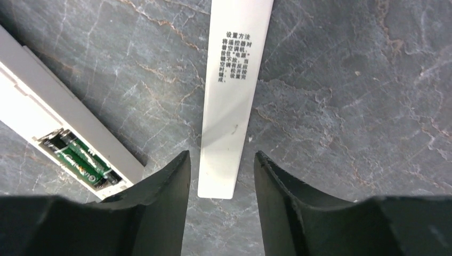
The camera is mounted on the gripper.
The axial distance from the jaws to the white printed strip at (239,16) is 3.1 cm.
